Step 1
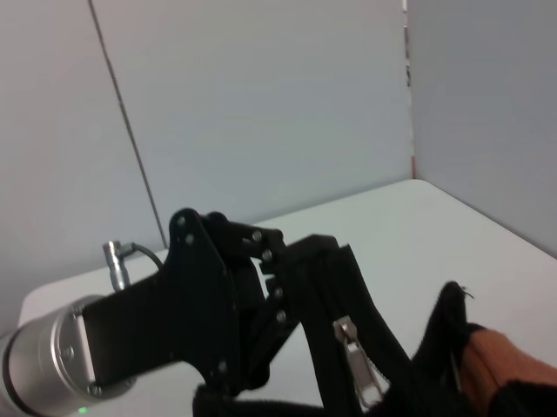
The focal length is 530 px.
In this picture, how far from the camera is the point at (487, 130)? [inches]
Around 25.9 in.
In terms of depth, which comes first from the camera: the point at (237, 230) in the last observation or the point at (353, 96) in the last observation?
The point at (237, 230) in the last observation.
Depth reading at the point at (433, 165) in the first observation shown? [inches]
Around 30.6 in.
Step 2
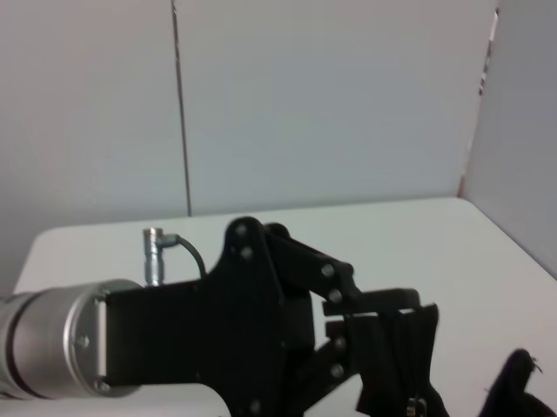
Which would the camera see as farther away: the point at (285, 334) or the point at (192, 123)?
The point at (192, 123).
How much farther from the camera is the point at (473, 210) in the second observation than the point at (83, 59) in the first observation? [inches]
4.8 in.
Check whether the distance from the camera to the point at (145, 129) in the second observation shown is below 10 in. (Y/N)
N.
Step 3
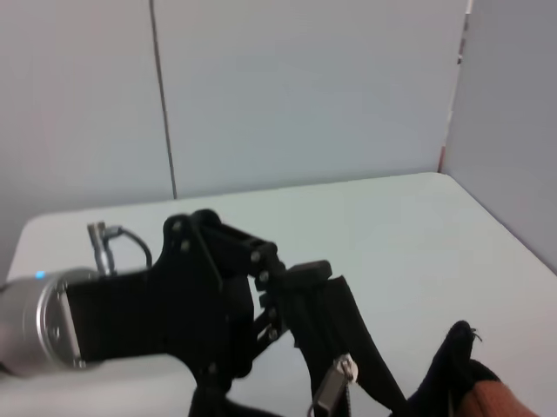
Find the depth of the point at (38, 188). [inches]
Around 26.7 in.
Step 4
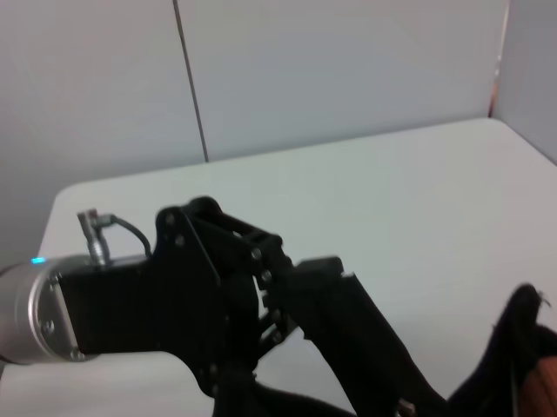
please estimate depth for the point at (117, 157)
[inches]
Around 26.4 in.
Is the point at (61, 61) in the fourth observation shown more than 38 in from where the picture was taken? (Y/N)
N.
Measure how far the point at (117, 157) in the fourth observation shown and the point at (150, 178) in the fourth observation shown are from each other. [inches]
Around 2.2 in.
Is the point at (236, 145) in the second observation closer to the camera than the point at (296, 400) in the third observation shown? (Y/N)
N.
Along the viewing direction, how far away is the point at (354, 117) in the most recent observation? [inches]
Around 27.4 in.
